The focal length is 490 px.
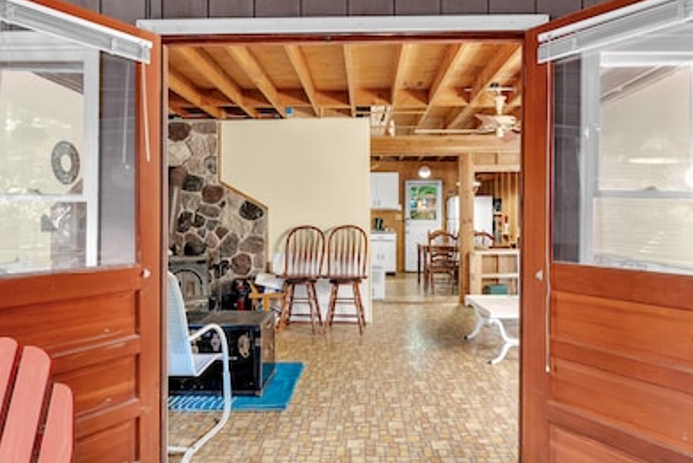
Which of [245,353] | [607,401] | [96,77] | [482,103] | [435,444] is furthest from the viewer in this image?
[482,103]

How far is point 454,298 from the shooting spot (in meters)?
7.06

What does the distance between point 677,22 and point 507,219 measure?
363 inches

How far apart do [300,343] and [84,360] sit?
2.98 metres

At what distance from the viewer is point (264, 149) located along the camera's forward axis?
222 inches

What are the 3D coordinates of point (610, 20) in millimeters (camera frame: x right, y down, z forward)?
(929, -742, 1690)

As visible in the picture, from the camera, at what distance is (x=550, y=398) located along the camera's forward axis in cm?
190

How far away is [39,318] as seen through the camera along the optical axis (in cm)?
172

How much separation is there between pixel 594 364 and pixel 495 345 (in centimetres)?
295

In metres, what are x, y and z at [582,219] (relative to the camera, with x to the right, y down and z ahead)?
(0.92, -0.05, 1.88)

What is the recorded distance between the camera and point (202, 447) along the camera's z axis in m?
2.59

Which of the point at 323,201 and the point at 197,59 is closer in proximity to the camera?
the point at 197,59

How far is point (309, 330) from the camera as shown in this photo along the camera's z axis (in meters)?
5.20

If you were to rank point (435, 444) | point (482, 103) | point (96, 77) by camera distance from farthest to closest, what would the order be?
1. point (482, 103)
2. point (435, 444)
3. point (96, 77)

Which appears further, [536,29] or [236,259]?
[236,259]

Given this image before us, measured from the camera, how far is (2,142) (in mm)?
1759

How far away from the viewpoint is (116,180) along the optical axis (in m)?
2.07

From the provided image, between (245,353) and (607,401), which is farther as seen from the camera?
(245,353)

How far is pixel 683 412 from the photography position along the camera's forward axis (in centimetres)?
153

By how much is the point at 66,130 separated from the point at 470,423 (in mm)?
2591

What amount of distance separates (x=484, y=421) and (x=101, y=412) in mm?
2090

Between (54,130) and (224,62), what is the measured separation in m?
2.28

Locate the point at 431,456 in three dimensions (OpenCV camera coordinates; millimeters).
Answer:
(434, 1143, 2476)
